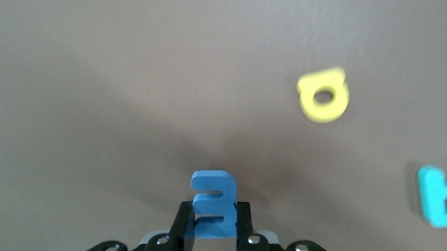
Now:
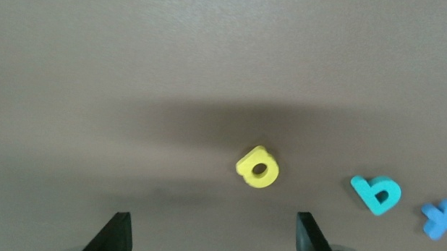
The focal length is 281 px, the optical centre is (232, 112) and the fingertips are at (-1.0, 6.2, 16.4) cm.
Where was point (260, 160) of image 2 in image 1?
[332, 85]
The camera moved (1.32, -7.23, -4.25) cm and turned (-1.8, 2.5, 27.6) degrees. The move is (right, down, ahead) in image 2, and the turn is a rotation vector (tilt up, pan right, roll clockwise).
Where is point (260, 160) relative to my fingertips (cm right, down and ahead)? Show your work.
Match in image 1: (332, 85)
Lens distortion: small
With the camera's turn undone = (332, 85) rotated by (1.8, -2.5, -27.6) degrees = (294, 37)
Shift in y = 37 - 160 = -123 px
Pixels from centre = 37 - 112 = -75 px
Depth = (focal length * move down - pixels from centre * move ahead) / shift = (281 * (-7.23) - (-75) * (-4.25)) / (-123) = (-2031.63 - 318.75) / (-123) = -2350.38 / (-123) = 19.1 cm
Right of the camera = (x - centre x) * depth / focal length = (260 - 232) * 19.1 / 281 = 1.9 cm
Down from the camera = (y - centre y) * depth / focal length = (160 - 112) * 19.1 / 281 = 3.3 cm
From the fingertips = (right, down, depth) - fingertips = (1.9, 3.3, 19.1) - (-1.0, 6.2, 16.4) = (2.9, -2.9, 2.7) cm
Would closing now pinch that exact spot? no
